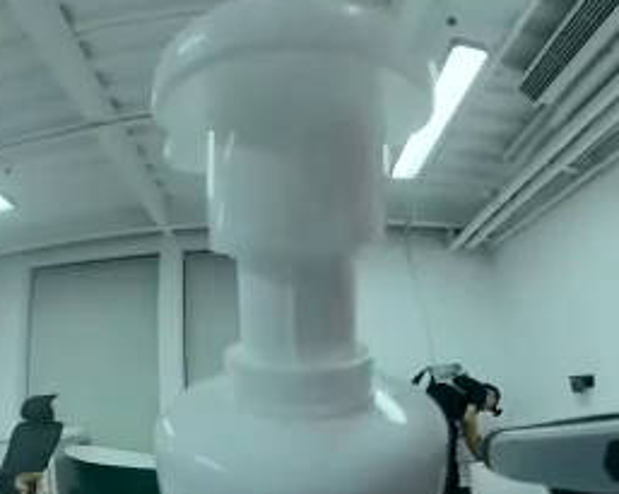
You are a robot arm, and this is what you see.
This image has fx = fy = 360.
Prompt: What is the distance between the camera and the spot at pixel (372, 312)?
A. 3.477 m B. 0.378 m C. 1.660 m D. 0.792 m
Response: A

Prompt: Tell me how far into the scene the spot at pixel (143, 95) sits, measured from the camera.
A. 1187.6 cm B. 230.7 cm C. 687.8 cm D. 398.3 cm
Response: B

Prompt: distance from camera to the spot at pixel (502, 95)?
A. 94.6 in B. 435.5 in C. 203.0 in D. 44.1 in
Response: A

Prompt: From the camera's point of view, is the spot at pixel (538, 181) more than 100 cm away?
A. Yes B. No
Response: A

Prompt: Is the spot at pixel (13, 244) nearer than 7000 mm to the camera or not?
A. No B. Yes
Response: B

